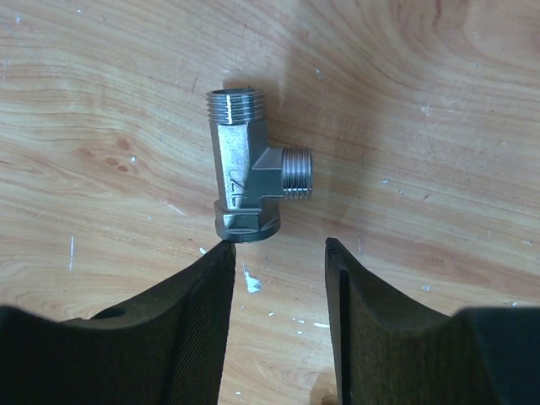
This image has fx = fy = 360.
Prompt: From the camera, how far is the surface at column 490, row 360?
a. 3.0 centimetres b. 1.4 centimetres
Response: a.

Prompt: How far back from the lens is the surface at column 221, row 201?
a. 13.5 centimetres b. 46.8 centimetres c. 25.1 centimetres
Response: a.

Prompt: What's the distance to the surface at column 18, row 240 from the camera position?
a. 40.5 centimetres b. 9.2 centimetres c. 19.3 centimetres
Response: c.

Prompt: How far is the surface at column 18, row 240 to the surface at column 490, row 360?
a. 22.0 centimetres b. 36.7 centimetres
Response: a.

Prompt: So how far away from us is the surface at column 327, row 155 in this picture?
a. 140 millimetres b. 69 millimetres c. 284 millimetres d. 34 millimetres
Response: a.

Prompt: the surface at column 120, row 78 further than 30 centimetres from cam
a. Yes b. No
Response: b.

